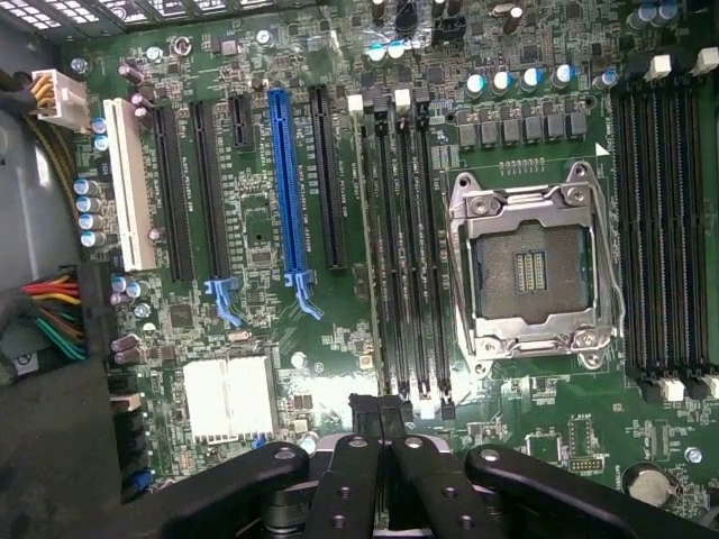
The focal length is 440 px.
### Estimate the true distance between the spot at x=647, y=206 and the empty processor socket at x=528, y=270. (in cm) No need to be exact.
about 6 cm

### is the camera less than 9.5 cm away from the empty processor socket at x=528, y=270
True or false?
false

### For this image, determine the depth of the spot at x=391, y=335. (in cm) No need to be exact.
about 23 cm

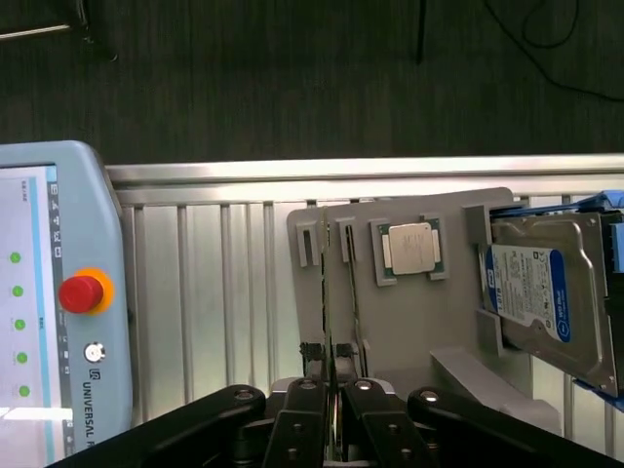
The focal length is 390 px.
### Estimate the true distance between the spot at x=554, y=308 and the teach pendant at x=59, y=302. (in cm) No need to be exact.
about 35 cm

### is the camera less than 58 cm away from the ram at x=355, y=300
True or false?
true

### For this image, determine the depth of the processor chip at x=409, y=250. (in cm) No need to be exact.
about 33 cm

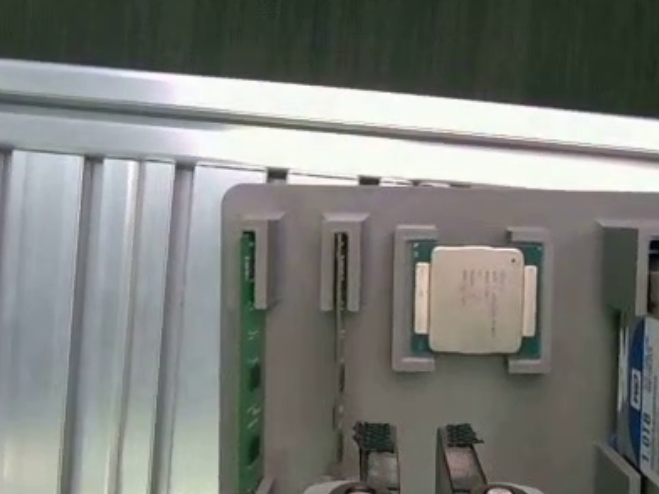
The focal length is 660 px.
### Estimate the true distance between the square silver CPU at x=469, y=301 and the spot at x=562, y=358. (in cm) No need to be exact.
about 5 cm

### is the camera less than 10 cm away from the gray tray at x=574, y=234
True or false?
false

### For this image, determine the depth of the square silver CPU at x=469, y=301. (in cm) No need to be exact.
about 26 cm

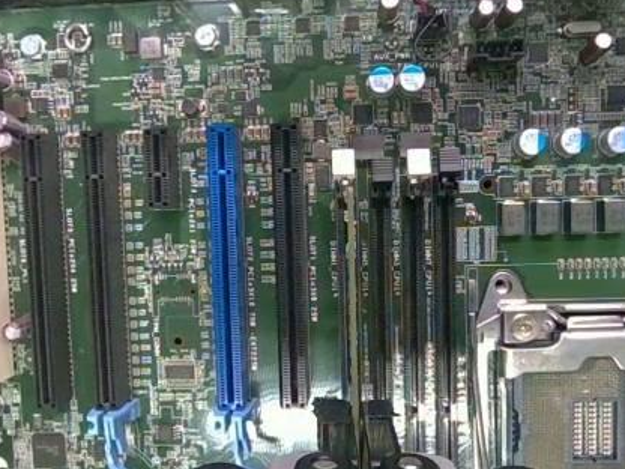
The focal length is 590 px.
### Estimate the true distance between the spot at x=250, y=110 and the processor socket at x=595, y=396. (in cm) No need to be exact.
about 14 cm

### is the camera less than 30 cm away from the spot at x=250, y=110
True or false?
true

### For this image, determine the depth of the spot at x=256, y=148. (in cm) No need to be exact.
about 19 cm

